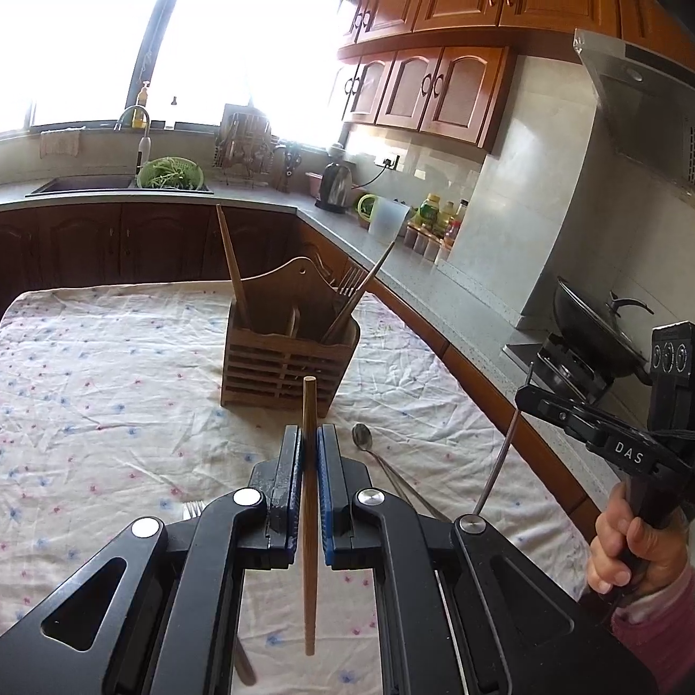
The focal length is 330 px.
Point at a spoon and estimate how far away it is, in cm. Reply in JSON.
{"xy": [362, 435], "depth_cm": 41.5}
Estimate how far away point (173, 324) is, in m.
0.52
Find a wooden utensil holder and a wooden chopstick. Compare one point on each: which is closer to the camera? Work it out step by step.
Wooden utensil holder: at (267, 370), depth ≈ 38.5 cm
Wooden chopstick: at (308, 425), depth ≈ 12.0 cm
Depths: 12.0 < 38.5
Closer to the camera: wooden chopstick
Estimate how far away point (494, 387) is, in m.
0.58
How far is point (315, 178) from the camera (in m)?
1.56
